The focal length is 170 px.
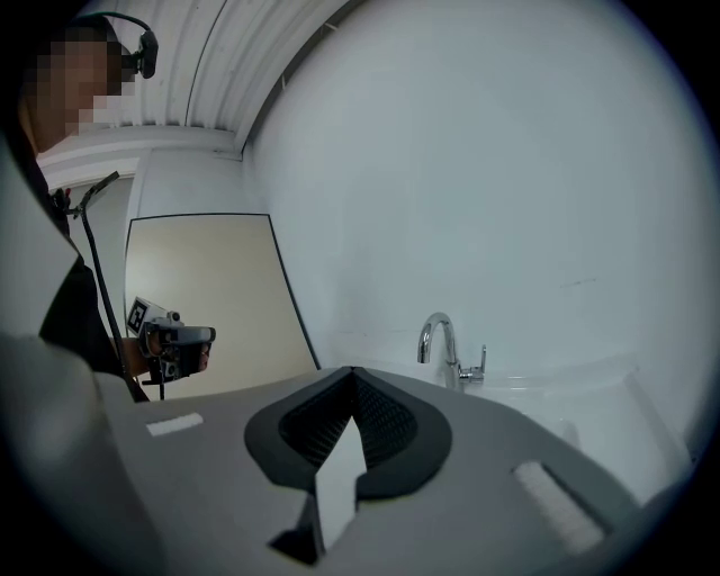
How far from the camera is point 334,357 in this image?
832mm

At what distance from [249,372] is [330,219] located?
82.7 centimetres

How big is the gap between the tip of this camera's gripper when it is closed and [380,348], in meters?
0.56

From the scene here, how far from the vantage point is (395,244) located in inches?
20.55

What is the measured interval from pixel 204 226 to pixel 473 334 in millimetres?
1364

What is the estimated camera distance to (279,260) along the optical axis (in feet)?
3.43

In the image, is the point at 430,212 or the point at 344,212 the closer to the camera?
the point at 430,212

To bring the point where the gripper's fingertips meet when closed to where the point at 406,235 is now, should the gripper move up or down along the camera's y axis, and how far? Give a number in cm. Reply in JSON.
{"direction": "up", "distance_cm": 19.8}

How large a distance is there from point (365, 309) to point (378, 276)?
148mm

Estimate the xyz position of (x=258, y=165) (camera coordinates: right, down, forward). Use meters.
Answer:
(-0.852, -1.032, 1.193)

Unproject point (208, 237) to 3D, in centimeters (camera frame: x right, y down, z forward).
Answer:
(-85.3, -26.6, 78.9)

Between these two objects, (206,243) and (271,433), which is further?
(206,243)

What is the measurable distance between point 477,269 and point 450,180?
245 millimetres

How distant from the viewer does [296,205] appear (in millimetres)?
861

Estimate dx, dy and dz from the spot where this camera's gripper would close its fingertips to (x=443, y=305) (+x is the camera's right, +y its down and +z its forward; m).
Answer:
(0.257, 0.009, 0.341)

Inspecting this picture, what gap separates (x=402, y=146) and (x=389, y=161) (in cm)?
6.1

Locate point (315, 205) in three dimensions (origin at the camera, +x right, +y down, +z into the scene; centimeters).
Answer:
(-19.0, -37.2, 75.5)

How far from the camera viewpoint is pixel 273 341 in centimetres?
84.4

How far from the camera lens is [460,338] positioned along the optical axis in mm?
422

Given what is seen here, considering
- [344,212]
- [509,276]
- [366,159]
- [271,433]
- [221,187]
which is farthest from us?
[221,187]

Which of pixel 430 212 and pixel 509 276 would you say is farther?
pixel 430 212

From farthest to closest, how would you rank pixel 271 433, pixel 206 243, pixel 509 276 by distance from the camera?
pixel 206 243 > pixel 509 276 > pixel 271 433

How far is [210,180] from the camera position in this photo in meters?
1.13

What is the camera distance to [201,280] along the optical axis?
27.72 inches

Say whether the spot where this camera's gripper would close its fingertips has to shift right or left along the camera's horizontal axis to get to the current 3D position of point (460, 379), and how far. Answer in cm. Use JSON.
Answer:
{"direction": "right", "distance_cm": 28.6}

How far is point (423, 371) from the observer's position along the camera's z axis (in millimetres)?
511

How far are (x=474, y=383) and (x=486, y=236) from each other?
16.10 inches
